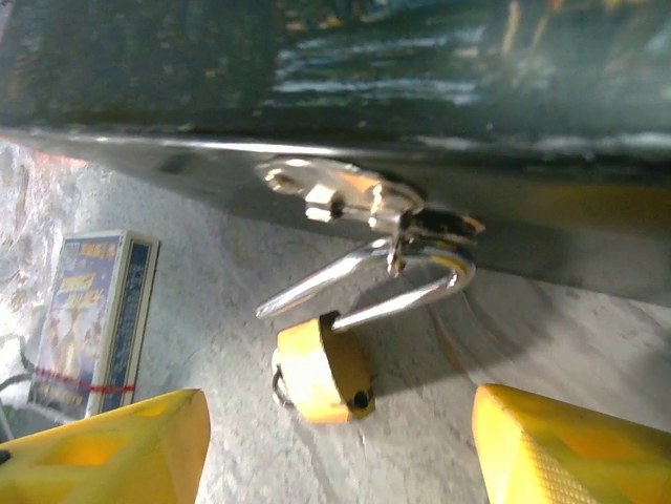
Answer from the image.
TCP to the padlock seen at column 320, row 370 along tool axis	1.8 cm
